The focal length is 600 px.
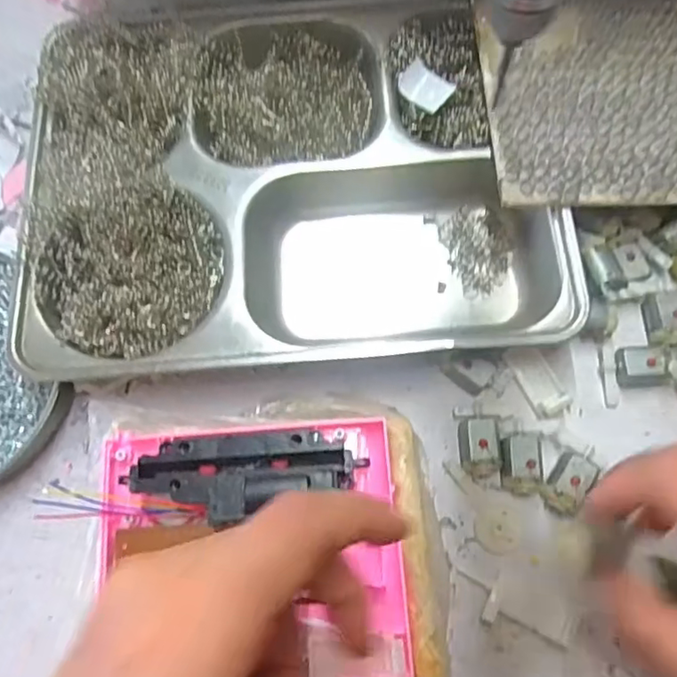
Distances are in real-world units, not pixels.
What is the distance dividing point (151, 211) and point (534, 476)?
23.5 centimetres

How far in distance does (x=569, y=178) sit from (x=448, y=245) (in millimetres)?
72

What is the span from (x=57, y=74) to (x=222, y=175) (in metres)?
0.109

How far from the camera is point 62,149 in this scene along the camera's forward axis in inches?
12.81

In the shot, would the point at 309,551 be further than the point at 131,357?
No

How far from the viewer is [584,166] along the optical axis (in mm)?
303

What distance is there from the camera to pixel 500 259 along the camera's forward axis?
0.333 meters

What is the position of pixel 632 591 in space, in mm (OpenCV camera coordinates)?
(101, 87, 209)

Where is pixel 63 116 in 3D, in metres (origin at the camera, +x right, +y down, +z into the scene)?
(-0.151, -0.122, 0.330)

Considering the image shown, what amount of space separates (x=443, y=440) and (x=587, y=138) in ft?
0.566

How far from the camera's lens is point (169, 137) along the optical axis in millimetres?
332

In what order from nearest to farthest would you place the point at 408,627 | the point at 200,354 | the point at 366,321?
the point at 408,627 < the point at 200,354 < the point at 366,321

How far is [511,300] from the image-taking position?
325mm

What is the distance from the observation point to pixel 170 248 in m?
0.312

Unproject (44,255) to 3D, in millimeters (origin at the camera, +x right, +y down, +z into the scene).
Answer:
(-150, -42, 309)

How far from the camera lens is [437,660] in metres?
0.251

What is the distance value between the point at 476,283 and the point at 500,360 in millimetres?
45

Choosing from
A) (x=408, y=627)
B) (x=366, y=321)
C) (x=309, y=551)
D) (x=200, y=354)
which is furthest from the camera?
(x=366, y=321)

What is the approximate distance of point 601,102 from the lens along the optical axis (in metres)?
0.314

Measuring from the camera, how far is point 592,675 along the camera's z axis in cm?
28.2

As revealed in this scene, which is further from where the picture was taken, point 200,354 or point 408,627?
point 200,354

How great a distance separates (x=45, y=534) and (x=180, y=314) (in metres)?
0.134
